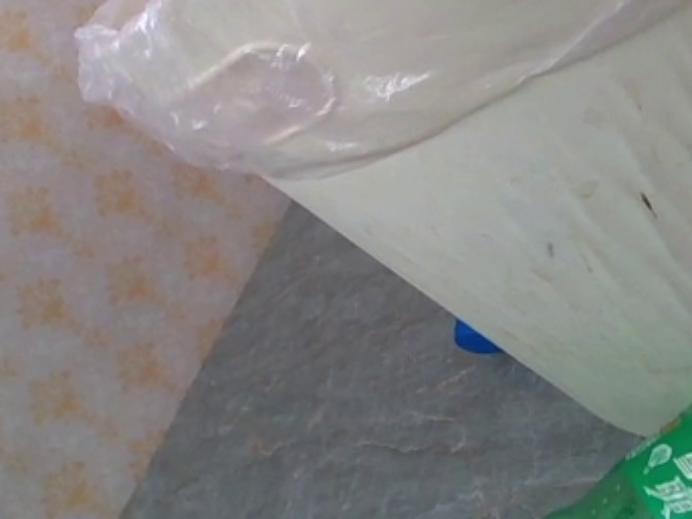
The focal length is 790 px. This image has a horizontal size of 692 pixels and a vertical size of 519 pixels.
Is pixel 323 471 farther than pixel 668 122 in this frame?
Yes

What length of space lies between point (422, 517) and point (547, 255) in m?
0.246

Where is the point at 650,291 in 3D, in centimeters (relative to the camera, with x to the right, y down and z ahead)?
(10.5, 1.1, 27.3)

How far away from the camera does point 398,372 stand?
0.556m

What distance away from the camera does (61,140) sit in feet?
2.689

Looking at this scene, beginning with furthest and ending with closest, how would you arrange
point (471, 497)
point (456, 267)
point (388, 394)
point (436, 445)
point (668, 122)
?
point (388, 394) → point (436, 445) → point (471, 497) → point (456, 267) → point (668, 122)

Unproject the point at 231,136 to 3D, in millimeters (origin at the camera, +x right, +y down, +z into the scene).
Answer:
(-36, -38, 243)

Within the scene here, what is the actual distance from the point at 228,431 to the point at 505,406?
0.991ft

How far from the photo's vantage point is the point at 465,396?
49.2cm

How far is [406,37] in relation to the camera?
0.656ft

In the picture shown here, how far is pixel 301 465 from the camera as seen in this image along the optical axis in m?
0.577

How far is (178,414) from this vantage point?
2.549 ft

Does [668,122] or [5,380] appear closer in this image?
[668,122]

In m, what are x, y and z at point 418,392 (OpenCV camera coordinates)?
(0.048, 0.088, 0.527)

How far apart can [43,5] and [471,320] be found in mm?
685

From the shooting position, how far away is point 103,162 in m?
0.845

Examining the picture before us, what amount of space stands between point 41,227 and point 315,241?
28.2 centimetres

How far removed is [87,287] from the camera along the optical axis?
2.692ft

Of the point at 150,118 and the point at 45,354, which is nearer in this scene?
the point at 150,118

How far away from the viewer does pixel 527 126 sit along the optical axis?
0.225 metres

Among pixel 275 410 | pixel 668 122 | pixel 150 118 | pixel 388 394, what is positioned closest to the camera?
pixel 668 122

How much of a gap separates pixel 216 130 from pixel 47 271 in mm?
619

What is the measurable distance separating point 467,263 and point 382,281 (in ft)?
1.204
